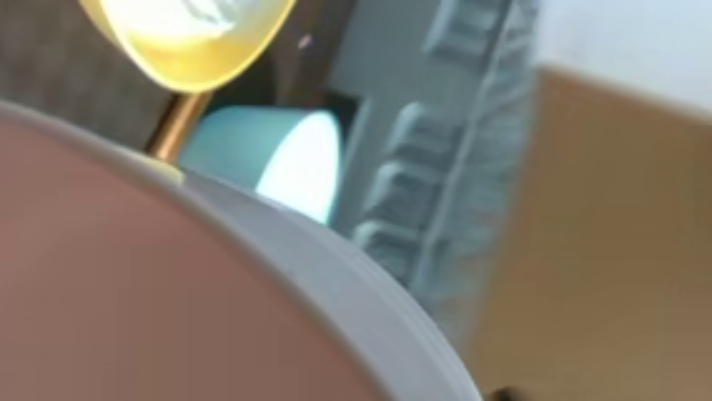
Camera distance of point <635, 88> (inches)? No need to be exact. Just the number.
45
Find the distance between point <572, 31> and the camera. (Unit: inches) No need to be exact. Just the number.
41
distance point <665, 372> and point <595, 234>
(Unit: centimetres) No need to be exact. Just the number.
21
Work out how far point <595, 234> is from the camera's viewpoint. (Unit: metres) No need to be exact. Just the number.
1.11
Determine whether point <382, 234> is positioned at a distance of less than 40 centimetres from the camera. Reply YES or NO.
NO.
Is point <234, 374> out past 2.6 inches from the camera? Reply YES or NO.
YES.
